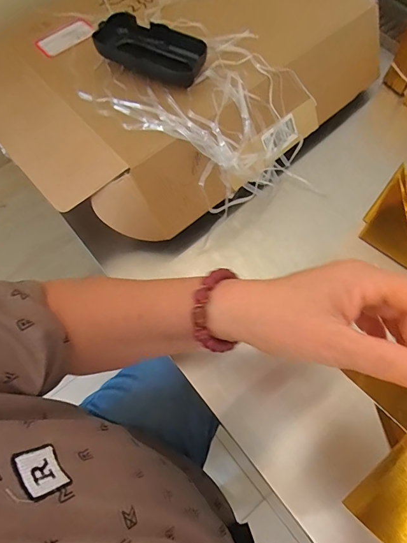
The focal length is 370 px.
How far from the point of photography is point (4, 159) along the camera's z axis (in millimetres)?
595

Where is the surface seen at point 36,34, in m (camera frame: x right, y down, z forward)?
(-0.188, -0.267, 0.430)

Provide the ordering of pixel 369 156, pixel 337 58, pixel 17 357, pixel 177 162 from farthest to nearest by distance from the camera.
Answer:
pixel 369 156 → pixel 337 58 → pixel 177 162 → pixel 17 357

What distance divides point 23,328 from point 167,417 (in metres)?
0.280

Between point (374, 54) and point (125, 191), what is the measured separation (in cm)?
34.4

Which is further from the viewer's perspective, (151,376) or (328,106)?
(151,376)

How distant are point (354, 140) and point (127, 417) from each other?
18.74 inches

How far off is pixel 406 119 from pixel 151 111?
1.224 ft

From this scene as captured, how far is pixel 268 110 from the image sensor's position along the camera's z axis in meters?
0.392

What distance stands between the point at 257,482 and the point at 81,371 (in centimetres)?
78.4

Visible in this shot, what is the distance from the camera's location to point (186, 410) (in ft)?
1.593

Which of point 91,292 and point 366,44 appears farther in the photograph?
point 366,44

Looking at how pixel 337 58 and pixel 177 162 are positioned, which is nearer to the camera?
pixel 177 162

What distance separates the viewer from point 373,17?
423 millimetres

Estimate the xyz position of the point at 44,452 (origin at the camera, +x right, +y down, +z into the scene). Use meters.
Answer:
(-0.096, 0.110, 0.223)

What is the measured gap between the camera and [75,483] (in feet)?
0.722

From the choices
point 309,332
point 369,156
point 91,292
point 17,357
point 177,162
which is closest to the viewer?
point 309,332

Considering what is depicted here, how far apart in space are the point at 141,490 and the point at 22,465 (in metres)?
0.089

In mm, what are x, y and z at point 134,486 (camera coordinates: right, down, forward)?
(-48, 149, 253)

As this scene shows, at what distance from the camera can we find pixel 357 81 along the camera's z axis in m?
0.448

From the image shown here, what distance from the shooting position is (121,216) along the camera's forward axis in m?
0.383

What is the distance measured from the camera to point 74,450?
0.242 metres

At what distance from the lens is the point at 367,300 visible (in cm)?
21.9
